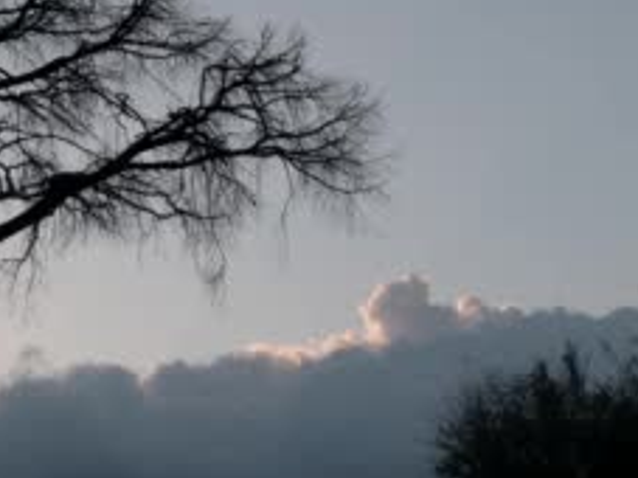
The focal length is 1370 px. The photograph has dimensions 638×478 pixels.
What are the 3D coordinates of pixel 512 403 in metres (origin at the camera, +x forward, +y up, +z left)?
(48.94, -5.65, -6.57)

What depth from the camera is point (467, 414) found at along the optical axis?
161ft

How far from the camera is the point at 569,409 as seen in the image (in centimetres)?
4630

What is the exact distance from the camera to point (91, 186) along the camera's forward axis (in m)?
16.2

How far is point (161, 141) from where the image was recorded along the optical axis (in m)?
16.2

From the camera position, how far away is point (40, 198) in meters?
16.0

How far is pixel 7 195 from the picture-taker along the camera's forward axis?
15.9m

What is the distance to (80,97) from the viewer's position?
1617 centimetres

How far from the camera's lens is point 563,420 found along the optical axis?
45.1 m

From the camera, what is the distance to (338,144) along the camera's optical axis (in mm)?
16867
